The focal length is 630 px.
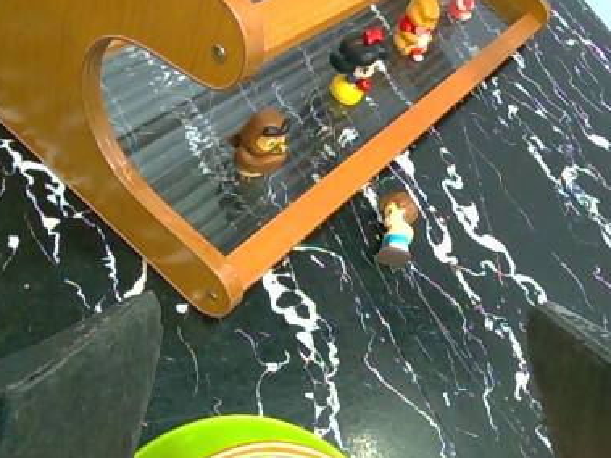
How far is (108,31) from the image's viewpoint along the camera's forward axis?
261mm

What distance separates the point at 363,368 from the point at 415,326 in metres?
0.050

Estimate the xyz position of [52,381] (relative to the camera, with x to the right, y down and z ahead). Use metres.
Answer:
(-0.037, 0.023, 0.096)

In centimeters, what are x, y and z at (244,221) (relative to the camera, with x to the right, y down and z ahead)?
(-3.6, -0.4, 38.6)

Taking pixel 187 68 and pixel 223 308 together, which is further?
pixel 223 308

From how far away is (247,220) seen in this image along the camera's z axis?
0.387 metres

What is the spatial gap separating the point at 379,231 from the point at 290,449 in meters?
0.194

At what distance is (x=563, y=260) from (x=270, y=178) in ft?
0.783

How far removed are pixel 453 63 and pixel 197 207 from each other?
30.1 centimetres

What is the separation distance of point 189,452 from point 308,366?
85 millimetres

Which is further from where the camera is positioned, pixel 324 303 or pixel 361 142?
pixel 361 142

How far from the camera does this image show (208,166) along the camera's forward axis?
39.9cm

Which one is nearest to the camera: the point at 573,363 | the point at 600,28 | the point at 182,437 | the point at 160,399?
the point at 573,363

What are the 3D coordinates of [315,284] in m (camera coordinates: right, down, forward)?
(0.006, 0.034, 0.380)

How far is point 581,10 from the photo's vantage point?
2.394 ft

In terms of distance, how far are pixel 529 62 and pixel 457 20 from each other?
0.087 metres

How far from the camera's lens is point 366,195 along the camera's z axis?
435 mm

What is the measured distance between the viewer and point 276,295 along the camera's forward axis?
1.201ft

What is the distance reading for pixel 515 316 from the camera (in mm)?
424

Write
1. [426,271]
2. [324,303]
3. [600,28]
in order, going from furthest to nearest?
[600,28], [426,271], [324,303]

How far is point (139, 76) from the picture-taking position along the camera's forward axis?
417 millimetres

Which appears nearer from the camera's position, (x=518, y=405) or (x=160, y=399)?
(x=160, y=399)

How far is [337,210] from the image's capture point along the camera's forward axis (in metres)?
0.418
